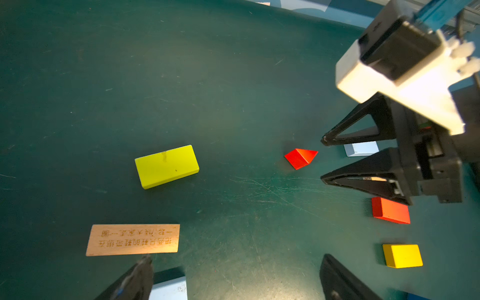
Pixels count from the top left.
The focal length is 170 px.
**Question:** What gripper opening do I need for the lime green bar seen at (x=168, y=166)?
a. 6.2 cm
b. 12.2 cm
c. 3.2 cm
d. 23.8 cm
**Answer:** c. 3.2 cm

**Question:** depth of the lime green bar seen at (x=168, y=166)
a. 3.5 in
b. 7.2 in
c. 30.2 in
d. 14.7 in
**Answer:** b. 7.2 in

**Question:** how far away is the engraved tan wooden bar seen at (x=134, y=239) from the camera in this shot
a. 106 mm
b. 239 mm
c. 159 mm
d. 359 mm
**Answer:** c. 159 mm

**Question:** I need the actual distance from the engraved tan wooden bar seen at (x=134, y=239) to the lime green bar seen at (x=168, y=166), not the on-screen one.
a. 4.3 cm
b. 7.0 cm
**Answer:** b. 7.0 cm

